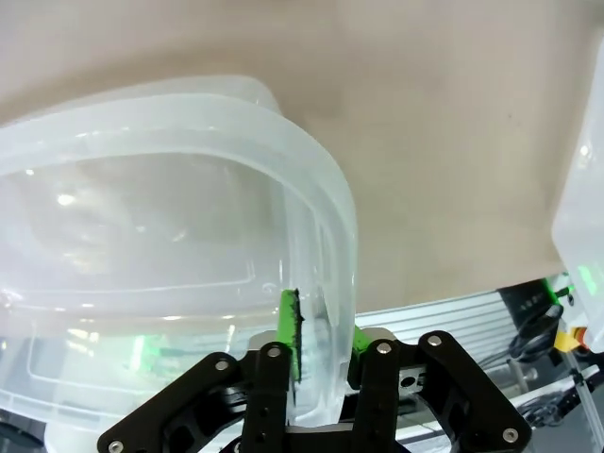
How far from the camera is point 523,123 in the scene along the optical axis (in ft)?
0.53

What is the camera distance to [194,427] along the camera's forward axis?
0.09 m

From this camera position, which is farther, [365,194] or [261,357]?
[365,194]

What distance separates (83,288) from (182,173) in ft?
0.42

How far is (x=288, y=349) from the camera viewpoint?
105 mm

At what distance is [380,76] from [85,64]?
0.486 ft

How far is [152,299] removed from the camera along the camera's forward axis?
0.699 feet

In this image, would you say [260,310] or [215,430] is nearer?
[215,430]

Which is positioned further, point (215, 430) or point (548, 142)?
point (548, 142)

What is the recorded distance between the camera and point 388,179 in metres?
0.18

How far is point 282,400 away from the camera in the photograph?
0.277 ft

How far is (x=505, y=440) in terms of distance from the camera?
65mm

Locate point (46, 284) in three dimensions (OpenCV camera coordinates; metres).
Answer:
(-0.195, 0.039, 0.203)

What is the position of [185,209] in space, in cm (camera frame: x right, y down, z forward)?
(-6.3, -1.2, 17.1)

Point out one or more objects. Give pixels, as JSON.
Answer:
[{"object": "tub", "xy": [189, 123]}]

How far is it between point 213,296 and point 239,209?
0.07 meters

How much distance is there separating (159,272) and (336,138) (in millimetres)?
133

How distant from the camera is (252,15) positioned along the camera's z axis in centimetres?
12.8
